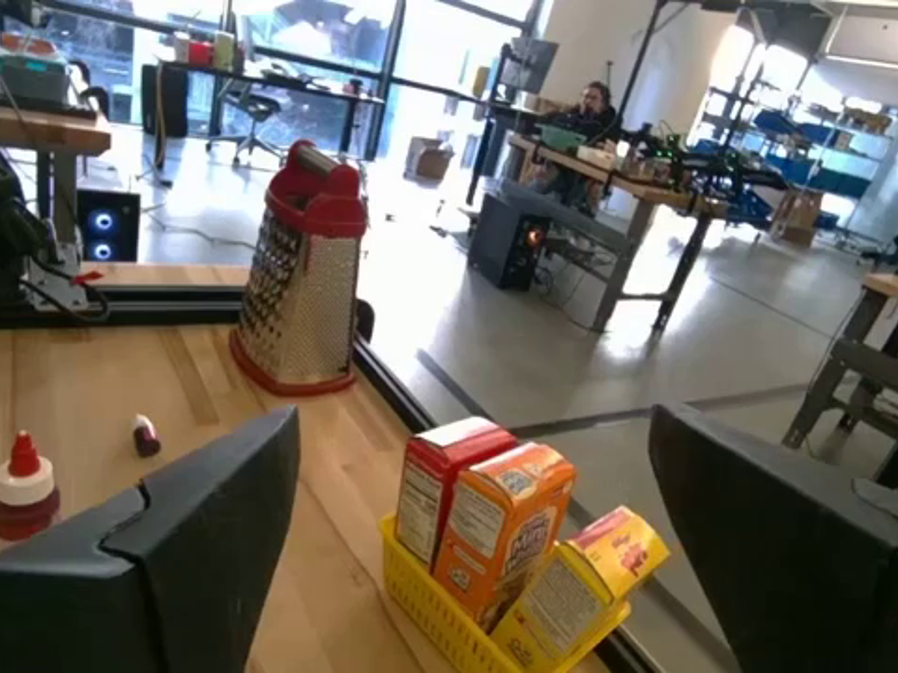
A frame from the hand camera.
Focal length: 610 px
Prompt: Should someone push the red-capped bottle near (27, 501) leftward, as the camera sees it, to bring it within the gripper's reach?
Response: No.

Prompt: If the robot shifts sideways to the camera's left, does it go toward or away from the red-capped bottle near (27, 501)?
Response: Toward.

